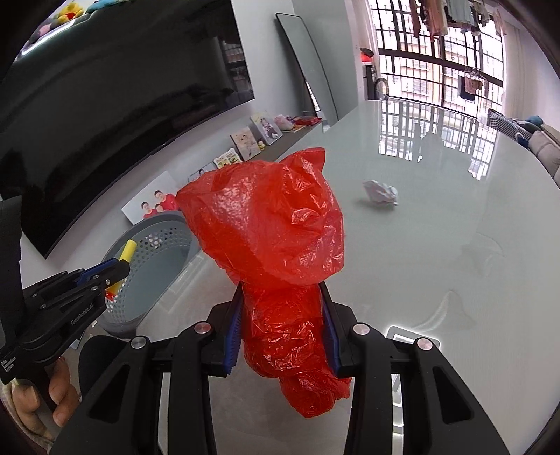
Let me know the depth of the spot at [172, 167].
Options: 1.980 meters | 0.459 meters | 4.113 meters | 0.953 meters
0.953 meters
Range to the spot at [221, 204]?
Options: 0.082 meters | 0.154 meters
0.082 meters
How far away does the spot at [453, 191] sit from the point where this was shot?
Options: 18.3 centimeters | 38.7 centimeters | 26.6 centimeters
26.6 centimeters
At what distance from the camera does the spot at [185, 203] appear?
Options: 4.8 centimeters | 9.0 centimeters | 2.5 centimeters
9.0 centimeters
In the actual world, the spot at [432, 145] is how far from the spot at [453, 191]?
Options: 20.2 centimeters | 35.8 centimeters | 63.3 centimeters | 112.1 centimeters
20.2 centimeters
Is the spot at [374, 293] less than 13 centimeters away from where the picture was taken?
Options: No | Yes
No
